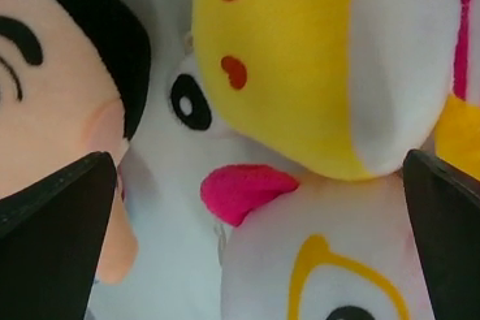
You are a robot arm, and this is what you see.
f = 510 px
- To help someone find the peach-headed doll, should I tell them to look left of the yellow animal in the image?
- Yes
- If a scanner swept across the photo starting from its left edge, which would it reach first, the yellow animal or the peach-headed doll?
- The peach-headed doll
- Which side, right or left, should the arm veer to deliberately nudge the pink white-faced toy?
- Right
